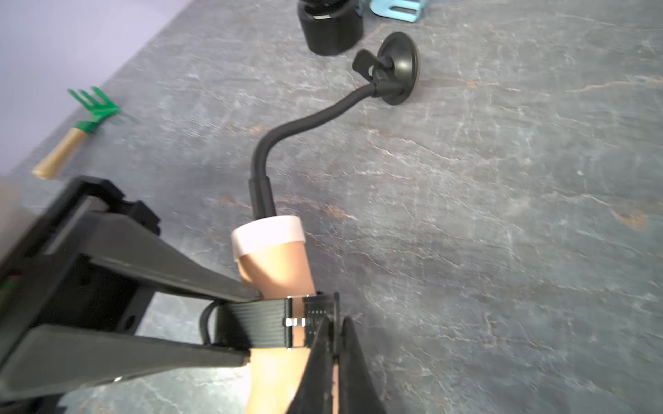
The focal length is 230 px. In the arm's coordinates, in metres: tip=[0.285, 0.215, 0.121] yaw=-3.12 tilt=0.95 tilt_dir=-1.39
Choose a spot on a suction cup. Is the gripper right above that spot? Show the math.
Suction cup: at (399, 50)
Spot straight below the gripper: (363, 332)
Error right in the image ≈ 0.057 m
Error up in the image ≈ 0.256 m
Image right, in the arm's axes = (cos(yaw), sin(yaw)) = (cos(-3.12), sin(-3.12)) = (-1.000, -0.022)
Image up, in the arm's axes = (-sin(yaw), cos(yaw)) = (0.022, -1.000)
Move = error right × image right + error up × image up = 0.057 × (-1.000, -0.022) + 0.256 × (0.022, -1.000) = (-0.051, -0.257) m
New position = tip + move = (0.285, 0.215) + (-0.051, -0.257) = (0.234, -0.042) m
Length of the move = √((-0.051)² + (-0.257)²) = 0.262 m
Lined up (within 0.02 m)? 0.262 ≥ 0.02, so no
